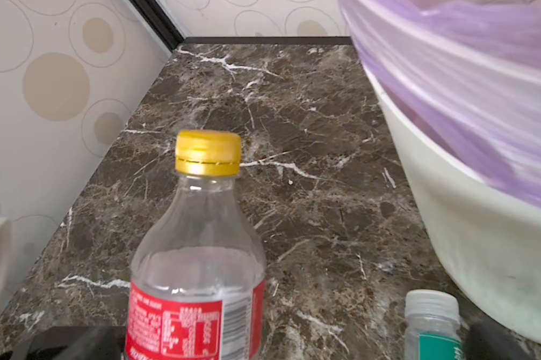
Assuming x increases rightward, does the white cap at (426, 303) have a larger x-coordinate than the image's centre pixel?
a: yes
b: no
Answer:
a: yes
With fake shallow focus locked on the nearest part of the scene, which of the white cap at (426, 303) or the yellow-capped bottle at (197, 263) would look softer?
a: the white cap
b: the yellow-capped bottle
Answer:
a: the white cap
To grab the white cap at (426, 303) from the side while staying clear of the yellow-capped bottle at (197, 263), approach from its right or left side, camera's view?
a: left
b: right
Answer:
b: right
